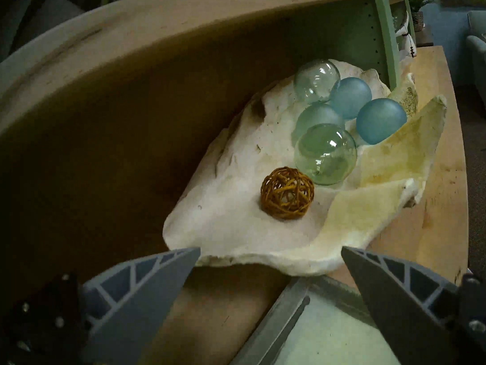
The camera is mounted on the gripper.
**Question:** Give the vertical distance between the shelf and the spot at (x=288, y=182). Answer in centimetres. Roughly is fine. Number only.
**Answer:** 14

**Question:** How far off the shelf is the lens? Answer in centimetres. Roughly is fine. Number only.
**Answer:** 31

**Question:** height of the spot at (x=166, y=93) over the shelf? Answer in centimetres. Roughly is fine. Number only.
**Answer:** 29

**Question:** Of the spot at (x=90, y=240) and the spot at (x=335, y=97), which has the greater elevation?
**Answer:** spot at (x=90, y=240)

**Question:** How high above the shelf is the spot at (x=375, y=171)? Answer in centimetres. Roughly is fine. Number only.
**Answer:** 7

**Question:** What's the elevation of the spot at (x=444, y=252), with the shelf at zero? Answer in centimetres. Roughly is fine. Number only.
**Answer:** 0

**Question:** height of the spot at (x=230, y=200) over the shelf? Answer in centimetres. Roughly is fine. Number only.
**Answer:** 14

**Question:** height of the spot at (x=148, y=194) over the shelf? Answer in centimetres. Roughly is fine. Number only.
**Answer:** 17

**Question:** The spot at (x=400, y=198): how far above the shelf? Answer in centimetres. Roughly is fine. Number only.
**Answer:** 15

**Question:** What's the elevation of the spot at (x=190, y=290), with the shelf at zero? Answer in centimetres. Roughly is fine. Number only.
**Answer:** 0

